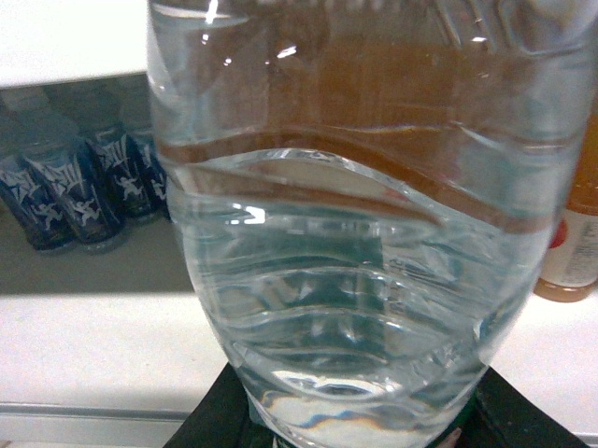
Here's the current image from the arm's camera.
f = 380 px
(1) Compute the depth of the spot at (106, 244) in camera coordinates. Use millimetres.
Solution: 501 mm
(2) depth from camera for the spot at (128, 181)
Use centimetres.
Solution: 50.5 cm
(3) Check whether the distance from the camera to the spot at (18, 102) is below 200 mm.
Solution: nope
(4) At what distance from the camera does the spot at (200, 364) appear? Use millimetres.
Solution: 352 mm
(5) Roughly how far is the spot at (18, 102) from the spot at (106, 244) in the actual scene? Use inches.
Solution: 7.4 in
